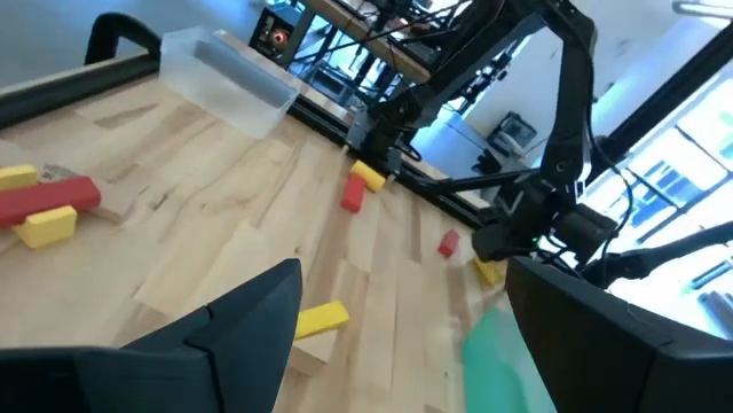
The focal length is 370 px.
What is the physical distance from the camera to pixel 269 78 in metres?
0.642

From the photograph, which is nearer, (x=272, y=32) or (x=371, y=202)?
(x=371, y=202)

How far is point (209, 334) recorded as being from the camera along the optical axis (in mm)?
63

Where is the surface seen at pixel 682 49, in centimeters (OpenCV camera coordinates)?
(366.3, -188.3, 431.5)

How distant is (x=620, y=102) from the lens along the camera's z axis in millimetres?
4732

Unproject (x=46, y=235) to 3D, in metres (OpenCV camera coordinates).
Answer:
(-0.255, 0.020, 0.289)

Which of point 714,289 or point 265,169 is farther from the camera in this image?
point 714,289

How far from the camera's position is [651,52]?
4474mm

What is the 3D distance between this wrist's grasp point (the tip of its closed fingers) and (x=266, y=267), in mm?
325

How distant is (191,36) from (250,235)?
36.4cm

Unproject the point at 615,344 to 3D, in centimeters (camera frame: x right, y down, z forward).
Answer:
(4.3, 2.4, 6.5)

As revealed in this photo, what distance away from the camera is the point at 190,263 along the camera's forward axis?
35.9 centimetres

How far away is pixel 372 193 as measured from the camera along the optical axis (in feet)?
2.180

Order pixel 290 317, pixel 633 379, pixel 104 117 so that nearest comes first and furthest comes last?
pixel 633 379, pixel 290 317, pixel 104 117

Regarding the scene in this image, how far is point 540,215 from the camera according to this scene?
55.6 centimetres

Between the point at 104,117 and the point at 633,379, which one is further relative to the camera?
the point at 104,117

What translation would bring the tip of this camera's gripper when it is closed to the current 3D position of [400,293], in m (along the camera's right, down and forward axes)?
(0.031, 0.094, 0.399)

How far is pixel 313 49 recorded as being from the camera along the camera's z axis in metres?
2.859

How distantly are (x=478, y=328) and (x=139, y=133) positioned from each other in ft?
1.606

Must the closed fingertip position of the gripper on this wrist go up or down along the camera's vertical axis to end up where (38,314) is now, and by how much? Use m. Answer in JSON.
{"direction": "down", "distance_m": 0.055}

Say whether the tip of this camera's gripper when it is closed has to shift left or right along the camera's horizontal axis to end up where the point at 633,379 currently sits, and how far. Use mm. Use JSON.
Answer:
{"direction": "right", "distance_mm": 34}

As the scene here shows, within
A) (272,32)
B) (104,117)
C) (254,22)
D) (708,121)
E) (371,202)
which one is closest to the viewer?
(104,117)

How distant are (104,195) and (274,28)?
99.88 inches

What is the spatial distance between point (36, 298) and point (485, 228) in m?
0.560

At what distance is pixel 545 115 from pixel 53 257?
588.8cm

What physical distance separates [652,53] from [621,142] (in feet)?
16.843

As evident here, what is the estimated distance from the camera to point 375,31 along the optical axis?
184.9cm
